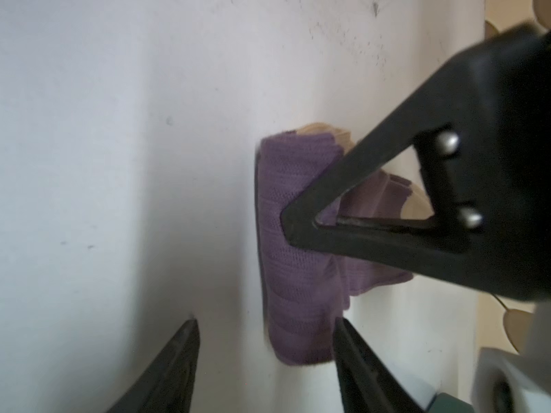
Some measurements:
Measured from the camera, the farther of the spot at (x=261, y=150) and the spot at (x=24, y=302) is the spot at (x=261, y=150).
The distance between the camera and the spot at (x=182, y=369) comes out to 3.0 inches.
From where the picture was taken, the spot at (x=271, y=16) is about 4.8 inches away.
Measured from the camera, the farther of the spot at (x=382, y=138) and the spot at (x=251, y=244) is the spot at (x=251, y=244).
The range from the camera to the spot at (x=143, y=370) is 3.6 inches.
